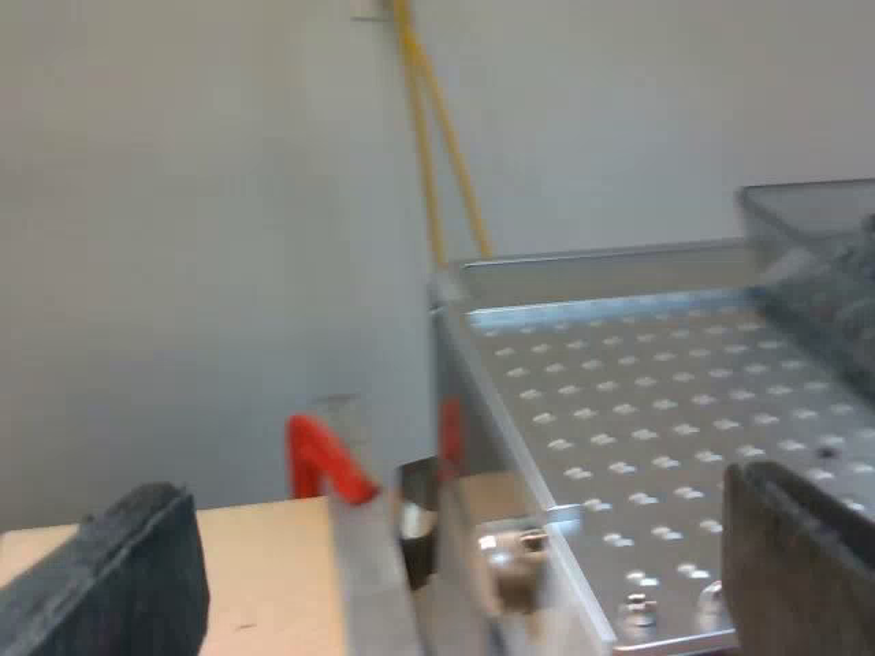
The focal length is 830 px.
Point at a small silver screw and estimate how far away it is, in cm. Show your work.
Position in the image: (639, 608)
Opposite edges: (621, 610), (655, 610)
Size in pixels = 655 - 621 = 34 px
Real size ≈ 1.0 cm
Depth = focal length × real size / size in pixels = 830 × 1.0 / 34 = 24.4 cm
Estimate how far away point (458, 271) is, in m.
0.45
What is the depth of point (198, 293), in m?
0.83
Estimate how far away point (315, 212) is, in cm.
82.7
